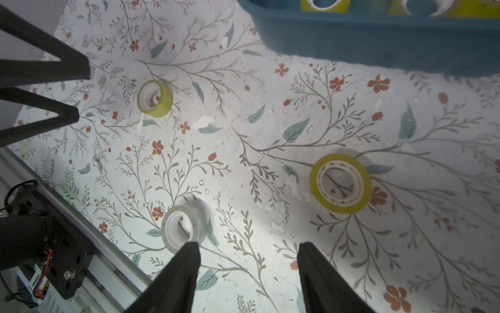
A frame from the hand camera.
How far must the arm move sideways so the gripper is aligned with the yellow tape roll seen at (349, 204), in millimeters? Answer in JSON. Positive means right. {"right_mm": 85}
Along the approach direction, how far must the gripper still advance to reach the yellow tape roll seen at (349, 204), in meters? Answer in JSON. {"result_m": 0.051}
